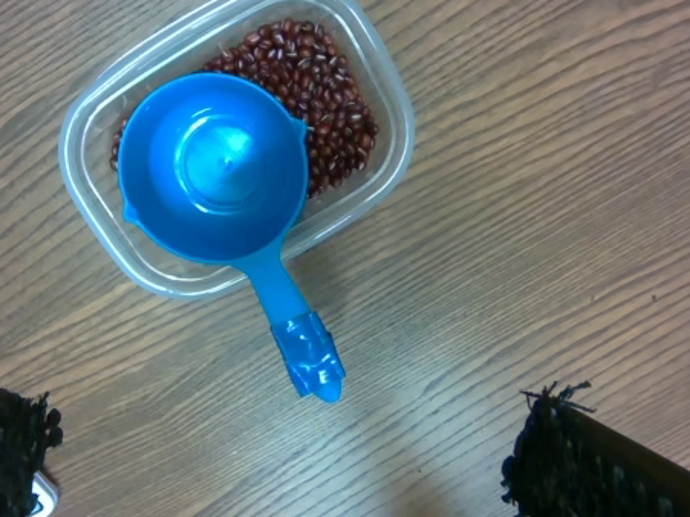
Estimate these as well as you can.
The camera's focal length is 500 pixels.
1. Is the bright blue scoop at column 210, row 156 to your left, gripper-wise? Yes or no?
Yes.
2. What's the remaining forward stroke to the bright blue scoop at column 210, row 156? (Unit: meters) No need to be exact. Just the number.
0.19
